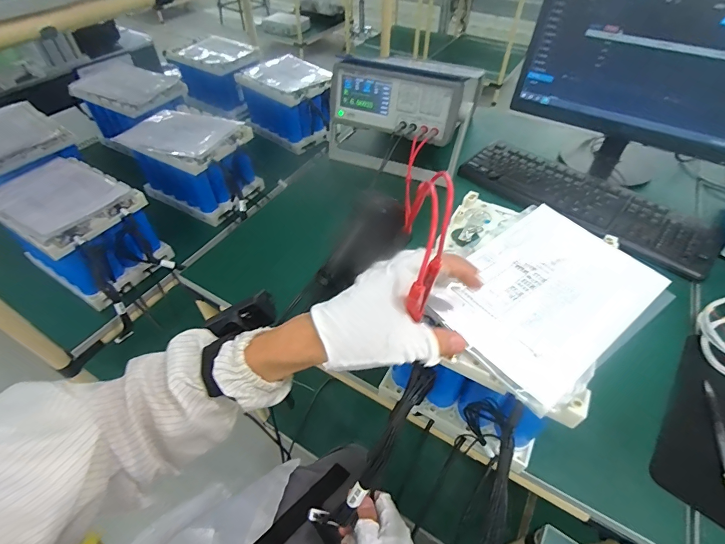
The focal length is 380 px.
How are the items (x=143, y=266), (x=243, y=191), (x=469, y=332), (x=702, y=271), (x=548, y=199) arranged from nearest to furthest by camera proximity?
(x=469, y=332), (x=702, y=271), (x=548, y=199), (x=143, y=266), (x=243, y=191)

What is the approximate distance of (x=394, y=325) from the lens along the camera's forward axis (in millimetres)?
286

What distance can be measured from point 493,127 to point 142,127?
2.696ft

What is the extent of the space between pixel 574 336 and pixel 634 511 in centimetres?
23.1

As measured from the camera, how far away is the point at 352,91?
27.05 inches

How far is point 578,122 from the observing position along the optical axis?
0.75 m

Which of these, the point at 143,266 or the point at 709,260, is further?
the point at 143,266

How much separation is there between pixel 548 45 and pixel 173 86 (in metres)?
0.91

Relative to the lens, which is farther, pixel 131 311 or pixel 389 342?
pixel 131 311

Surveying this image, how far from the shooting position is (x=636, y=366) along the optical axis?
49.0 cm

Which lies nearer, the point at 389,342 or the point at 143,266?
the point at 389,342

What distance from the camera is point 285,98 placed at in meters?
0.96

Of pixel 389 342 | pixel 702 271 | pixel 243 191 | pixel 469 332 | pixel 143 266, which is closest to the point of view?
pixel 389 342

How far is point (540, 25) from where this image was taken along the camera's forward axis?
690mm

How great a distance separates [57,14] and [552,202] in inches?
30.64

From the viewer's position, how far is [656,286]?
36.6 centimetres

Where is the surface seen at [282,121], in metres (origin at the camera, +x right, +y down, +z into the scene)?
(-0.218, -0.410, 1.026)

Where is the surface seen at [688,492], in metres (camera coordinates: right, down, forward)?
(0.339, 0.229, 0.394)

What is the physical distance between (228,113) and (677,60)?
1.12 m

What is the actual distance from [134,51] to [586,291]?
1829 millimetres

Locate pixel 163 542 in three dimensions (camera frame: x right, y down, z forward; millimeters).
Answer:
(-283, 385, 542)

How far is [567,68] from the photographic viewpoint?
70.3 cm

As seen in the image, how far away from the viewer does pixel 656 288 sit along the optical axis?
0.36 meters
